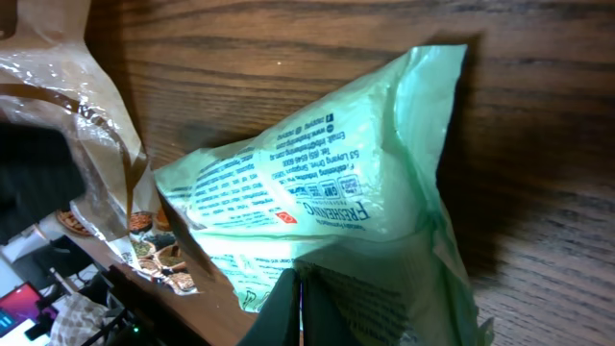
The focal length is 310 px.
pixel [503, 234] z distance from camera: 7.4 cm
